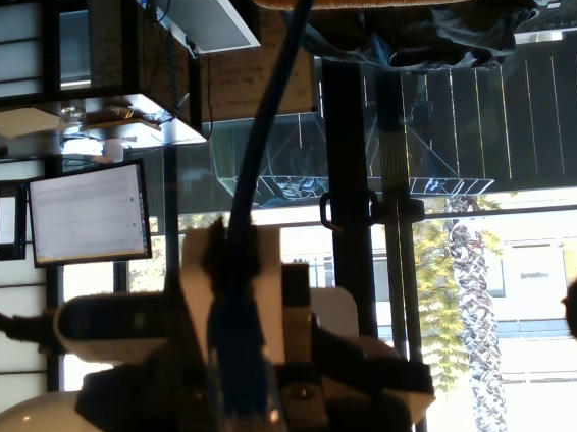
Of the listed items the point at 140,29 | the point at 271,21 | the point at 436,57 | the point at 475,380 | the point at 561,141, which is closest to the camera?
the point at 140,29

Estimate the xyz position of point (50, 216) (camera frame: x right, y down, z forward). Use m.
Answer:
(-0.826, 0.002, 2.165)

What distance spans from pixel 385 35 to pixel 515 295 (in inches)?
69.85

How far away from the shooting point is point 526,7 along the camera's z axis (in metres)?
1.83

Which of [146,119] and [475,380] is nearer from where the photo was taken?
[146,119]

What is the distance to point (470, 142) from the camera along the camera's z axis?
2.80 meters

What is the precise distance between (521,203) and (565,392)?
941 millimetres

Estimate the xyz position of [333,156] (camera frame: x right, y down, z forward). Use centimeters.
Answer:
(17.9, -23.5, 243.8)

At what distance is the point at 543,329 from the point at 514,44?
5.491 ft

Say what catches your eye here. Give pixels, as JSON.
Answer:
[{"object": "cable", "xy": [269, 115]}]

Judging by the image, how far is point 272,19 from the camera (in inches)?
93.24

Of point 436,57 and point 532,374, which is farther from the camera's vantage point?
point 532,374

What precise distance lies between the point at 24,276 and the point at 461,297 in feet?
6.77

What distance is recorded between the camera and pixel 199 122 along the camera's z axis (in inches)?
91.55

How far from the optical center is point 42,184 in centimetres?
217.8

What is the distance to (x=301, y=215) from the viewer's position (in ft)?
10.82

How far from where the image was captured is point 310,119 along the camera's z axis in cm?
267.6

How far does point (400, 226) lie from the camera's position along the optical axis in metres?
2.53
